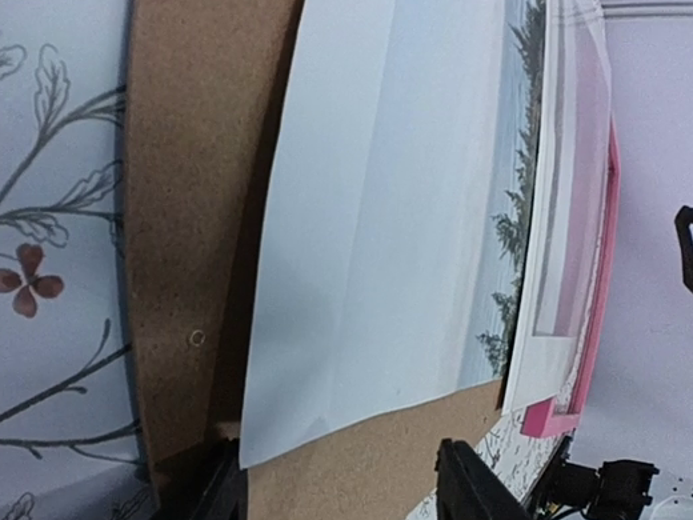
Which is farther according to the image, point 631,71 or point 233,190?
point 631,71

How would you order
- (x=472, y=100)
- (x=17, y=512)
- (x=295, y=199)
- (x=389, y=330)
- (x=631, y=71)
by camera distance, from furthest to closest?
(x=631, y=71)
(x=472, y=100)
(x=389, y=330)
(x=295, y=199)
(x=17, y=512)

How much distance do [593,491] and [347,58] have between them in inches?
24.84

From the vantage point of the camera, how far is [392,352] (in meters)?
0.150

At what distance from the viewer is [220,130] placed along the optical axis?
8.8 cm

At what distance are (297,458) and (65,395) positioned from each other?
69mm

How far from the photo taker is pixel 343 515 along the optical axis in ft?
0.469

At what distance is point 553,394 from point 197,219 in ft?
1.140

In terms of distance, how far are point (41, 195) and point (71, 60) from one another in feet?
0.078

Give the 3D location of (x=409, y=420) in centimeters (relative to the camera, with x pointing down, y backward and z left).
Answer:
(6.3, -16.9, -2.5)

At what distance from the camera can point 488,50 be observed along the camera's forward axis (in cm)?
19.2

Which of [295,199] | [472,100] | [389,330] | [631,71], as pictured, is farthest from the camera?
[631,71]

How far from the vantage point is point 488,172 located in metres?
0.201

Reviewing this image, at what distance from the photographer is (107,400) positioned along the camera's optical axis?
0.252 feet

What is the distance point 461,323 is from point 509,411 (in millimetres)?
105

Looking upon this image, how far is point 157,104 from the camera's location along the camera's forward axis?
7.6 cm

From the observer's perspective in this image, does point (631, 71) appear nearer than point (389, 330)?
No

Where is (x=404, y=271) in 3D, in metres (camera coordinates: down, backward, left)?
(0.004, -0.149, -0.019)

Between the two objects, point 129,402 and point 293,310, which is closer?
point 129,402

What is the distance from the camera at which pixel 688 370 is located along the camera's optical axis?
60.9 cm

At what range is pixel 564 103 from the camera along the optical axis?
30.6 centimetres

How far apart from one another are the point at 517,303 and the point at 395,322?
141mm

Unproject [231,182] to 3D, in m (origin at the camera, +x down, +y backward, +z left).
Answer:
(-0.016, -0.092, 0.024)
